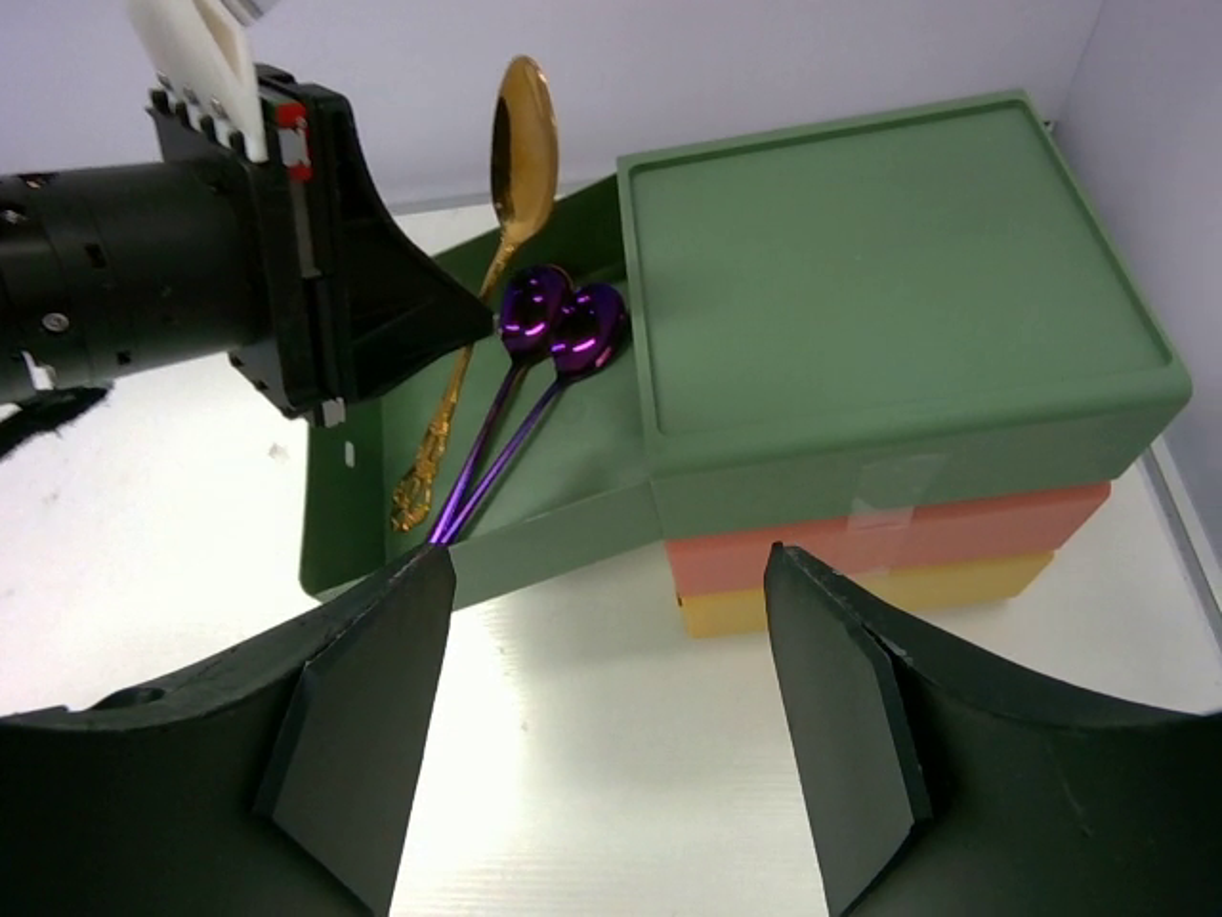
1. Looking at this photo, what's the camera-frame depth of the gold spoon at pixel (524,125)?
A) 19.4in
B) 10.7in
B
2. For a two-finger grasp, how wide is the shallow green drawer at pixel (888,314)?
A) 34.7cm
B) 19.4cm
B
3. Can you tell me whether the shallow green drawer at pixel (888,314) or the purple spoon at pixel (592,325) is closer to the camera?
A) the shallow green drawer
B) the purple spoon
A
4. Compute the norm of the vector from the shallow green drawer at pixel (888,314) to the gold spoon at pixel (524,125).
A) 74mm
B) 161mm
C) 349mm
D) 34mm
B
